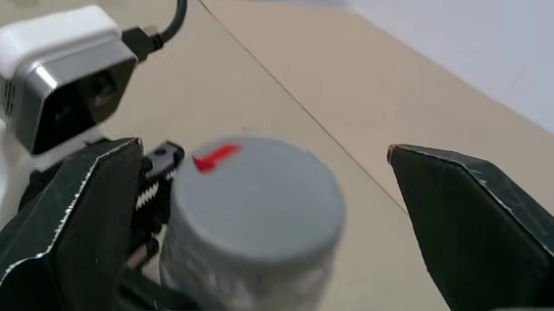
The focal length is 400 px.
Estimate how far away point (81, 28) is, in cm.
14.2
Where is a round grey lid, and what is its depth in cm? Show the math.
Location: (258, 201)
Endpoints: (173, 192), (344, 209)
Apparent span = √((344 - 173)² + (209 - 192)²) = 172 px
True span ≈ 5.0 cm
Distance = focal length × true span / apparent span = 400 × 5.0 / 172 = 11.6 cm
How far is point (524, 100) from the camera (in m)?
0.62
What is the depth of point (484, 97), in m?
0.66
